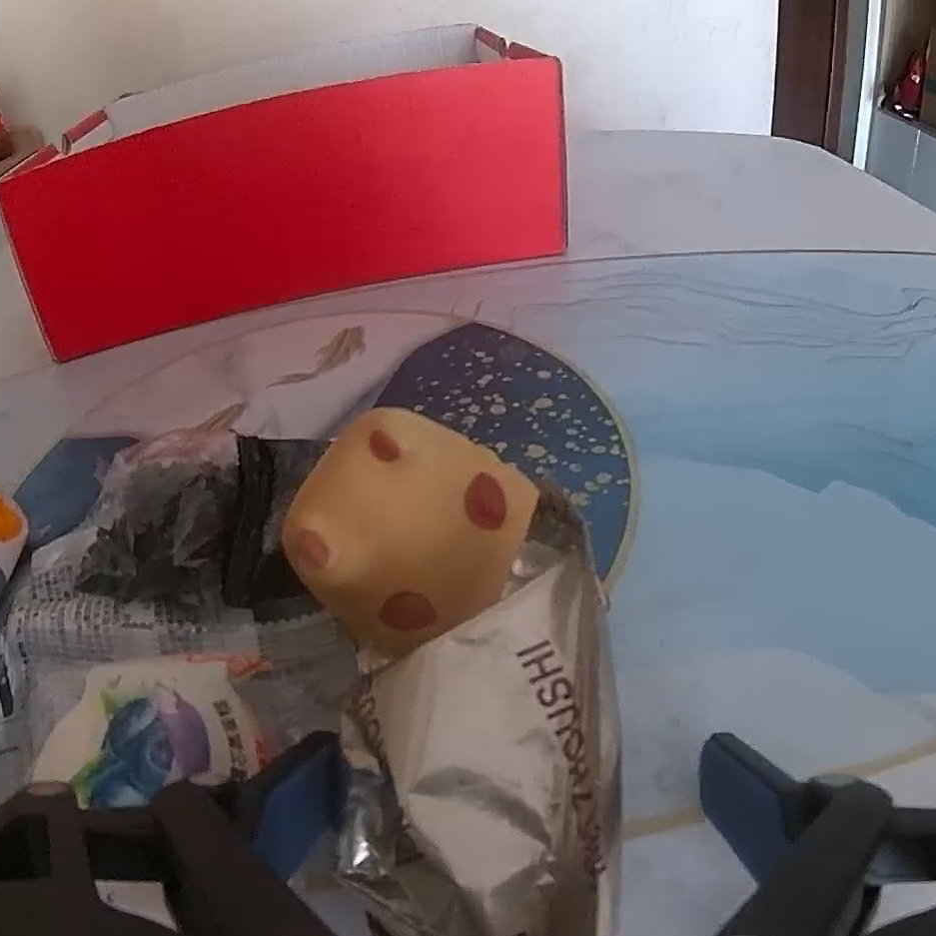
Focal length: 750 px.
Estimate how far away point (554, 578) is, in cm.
13.1
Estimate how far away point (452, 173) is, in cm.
31.4
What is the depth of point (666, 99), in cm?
108.7
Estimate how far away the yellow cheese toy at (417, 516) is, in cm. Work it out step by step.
Physical span ~ 4.5 cm
Edge pixels: (344, 627), (468, 440)
Span in the image = sqrt((468 - 344)**2 + (627 - 440)**2) = 224 px
Depth = focal length * physical span / span in the image = 750 * 4.5 / 224 = 15.1 cm
